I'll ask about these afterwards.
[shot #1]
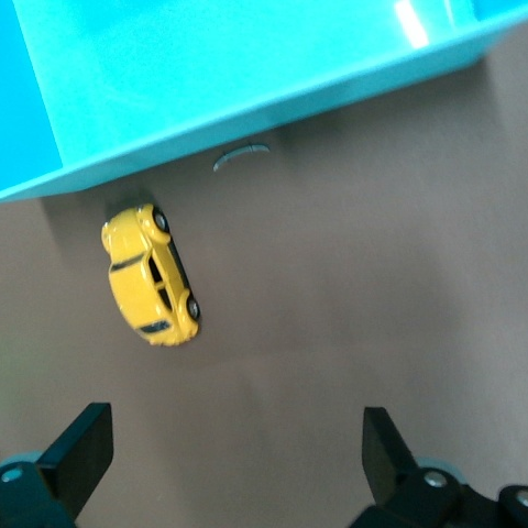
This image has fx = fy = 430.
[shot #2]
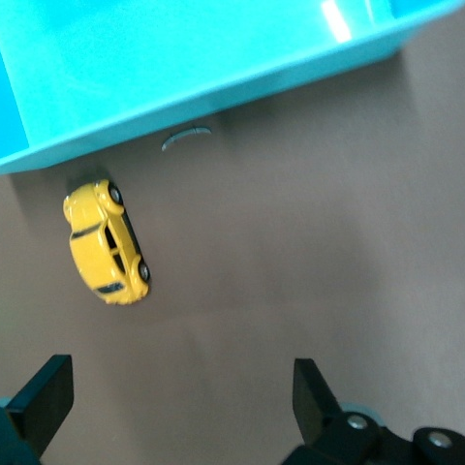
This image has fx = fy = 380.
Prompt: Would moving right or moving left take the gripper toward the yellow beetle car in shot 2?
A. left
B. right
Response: A.

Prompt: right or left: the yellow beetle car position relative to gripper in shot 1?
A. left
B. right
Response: A.

